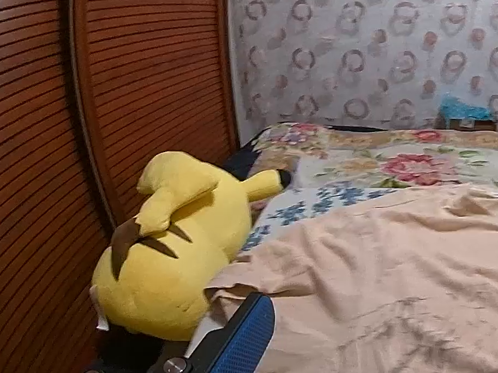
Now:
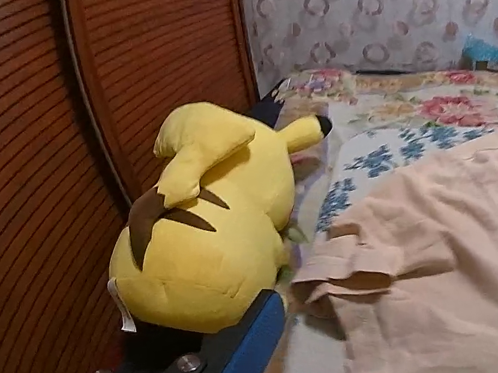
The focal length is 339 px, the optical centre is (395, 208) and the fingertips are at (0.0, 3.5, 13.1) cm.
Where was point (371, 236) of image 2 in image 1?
[261, 265]
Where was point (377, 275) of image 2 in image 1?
[250, 287]
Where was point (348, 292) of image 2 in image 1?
[233, 297]
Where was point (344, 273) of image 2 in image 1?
[231, 284]
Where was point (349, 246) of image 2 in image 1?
[241, 269]
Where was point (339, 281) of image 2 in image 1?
[228, 289]
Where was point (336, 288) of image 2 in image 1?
[226, 294]
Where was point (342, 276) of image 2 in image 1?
[229, 286]
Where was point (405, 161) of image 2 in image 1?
[313, 214]
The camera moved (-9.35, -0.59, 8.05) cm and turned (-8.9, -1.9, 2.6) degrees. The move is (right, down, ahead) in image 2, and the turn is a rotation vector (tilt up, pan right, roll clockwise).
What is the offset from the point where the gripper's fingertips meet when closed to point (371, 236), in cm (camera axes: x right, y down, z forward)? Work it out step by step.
In image 1: (261, 265)
Lens distortion: too large to triangulate
Estimated depth ≈ 21.0 cm
Right of the camera = (x − centre x) × depth / focal length = (371 − 395) × 21.0 / 339 = -1.5 cm
Down from the camera = (y − centre y) × depth / focal length = (236 − 208) × 21.0 / 339 = 1.7 cm
From the fingertips = (right, down, depth) − fingertips = (-1.5, 1.7, 21.0) − (0.0, 3.5, 13.1) = (-1.5, -1.8, 7.9) cm
Would closing now pinch that exact spot? no
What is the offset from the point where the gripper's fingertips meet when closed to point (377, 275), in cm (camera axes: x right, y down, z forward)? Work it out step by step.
In image 1: (250, 287)
Lens distortion: too large to triangulate
Estimated depth ≈ 17.5 cm
Right of the camera = (x − centre x) × depth / focal length = (377 − 395) × 17.5 / 339 = -0.9 cm
Down from the camera = (y − centre y) × depth / focal length = (275 − 208) × 17.5 / 339 = 3.5 cm
From the fingertips = (right, down, depth) − fingertips = (-0.9, 3.5, 17.5) − (0.0, 3.5, 13.1) = (-0.9, 0.0, 4.4) cm
Would closing now pinch that exact spot? no
